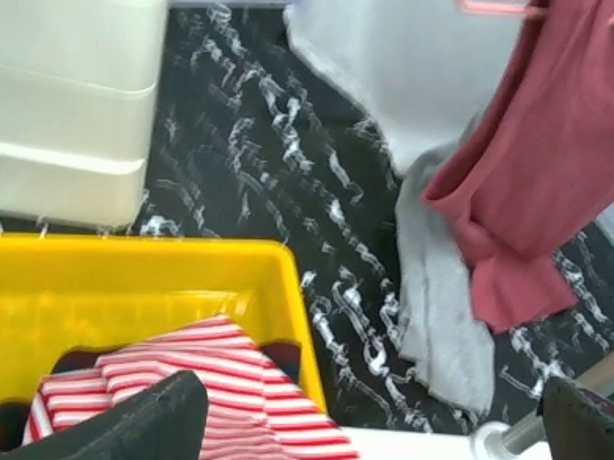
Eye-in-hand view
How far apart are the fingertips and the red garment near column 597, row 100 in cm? 38.7
